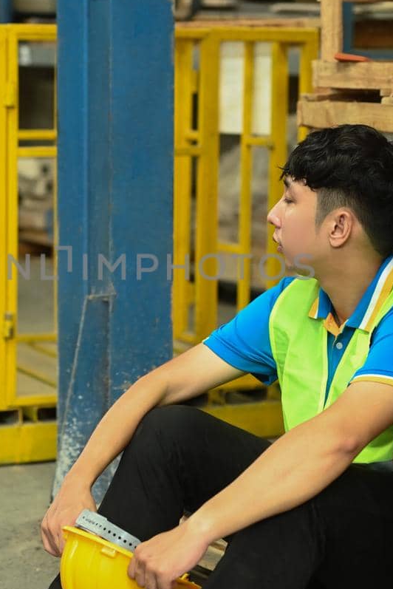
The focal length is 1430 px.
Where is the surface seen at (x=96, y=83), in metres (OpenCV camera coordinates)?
(-0.30, -0.63, 4.23)

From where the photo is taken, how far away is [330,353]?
3.11 metres

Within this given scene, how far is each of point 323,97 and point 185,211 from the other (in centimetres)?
159

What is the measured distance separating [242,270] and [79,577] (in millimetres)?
2937

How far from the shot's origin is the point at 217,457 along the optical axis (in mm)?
3083

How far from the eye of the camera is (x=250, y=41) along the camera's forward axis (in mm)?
5430

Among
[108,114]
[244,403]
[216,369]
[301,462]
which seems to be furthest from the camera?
[244,403]

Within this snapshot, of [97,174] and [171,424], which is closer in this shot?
[171,424]

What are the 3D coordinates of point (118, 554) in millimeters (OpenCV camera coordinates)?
(-152, 506, 2785)

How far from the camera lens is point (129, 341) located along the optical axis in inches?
171

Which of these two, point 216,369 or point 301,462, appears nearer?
point 301,462

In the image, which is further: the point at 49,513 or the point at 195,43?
the point at 195,43

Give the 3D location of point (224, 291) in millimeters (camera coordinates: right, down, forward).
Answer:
(156, -17, 7888)

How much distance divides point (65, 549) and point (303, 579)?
49 centimetres

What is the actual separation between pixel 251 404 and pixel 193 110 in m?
4.26

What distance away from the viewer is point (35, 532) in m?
4.24

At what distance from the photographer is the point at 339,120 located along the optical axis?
381cm

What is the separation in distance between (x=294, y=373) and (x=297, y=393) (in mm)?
45

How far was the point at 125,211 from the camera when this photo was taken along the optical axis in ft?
14.0

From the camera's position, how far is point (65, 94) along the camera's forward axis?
4304 mm

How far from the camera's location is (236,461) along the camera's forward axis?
3092 millimetres

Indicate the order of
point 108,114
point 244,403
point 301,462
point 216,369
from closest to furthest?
1. point 301,462
2. point 216,369
3. point 108,114
4. point 244,403

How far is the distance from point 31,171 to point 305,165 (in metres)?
5.75
